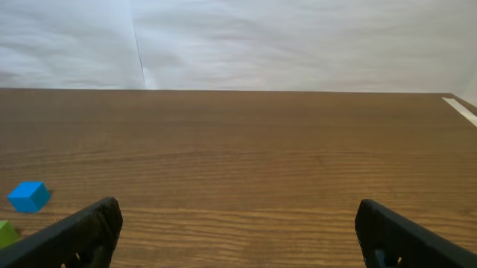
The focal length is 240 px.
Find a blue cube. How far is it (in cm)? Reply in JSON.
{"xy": [29, 196], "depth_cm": 29.3}
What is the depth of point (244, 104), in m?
0.572
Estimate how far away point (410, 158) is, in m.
0.408
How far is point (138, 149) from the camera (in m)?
0.422
